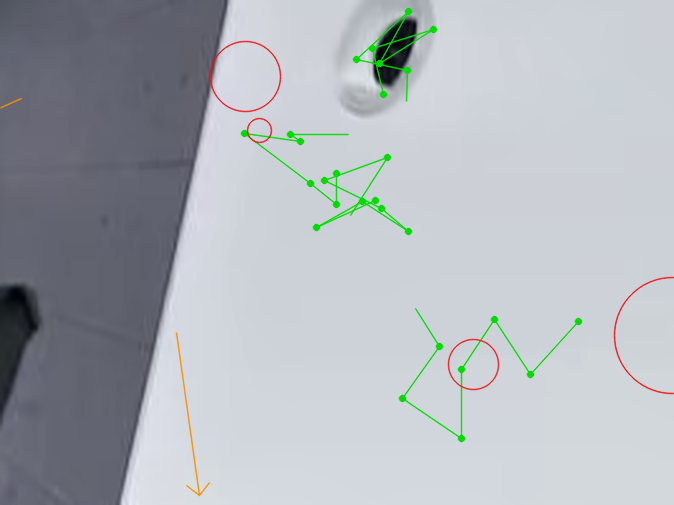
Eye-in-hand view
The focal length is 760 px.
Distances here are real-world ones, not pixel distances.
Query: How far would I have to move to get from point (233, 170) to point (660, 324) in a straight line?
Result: 295 mm
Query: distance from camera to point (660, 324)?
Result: 213 mm
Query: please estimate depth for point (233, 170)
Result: 456 mm
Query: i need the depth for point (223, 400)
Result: 408 mm
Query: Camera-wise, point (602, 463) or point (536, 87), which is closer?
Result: point (602, 463)
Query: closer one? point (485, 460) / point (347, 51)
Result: point (485, 460)
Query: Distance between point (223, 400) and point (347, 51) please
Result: 188 mm
